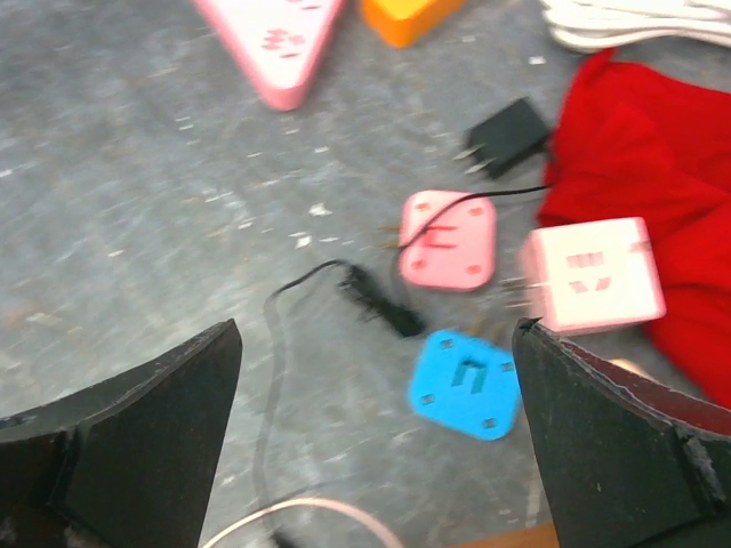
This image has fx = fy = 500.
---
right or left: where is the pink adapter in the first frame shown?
right

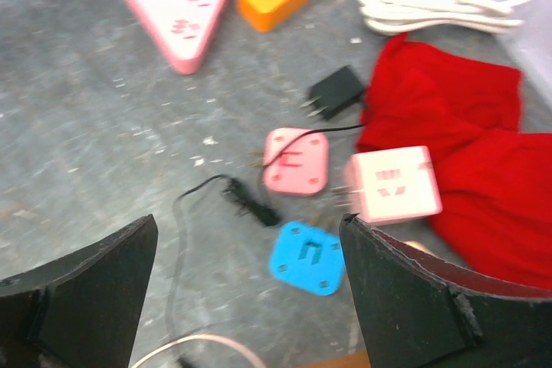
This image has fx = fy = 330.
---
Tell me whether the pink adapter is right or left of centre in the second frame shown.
right

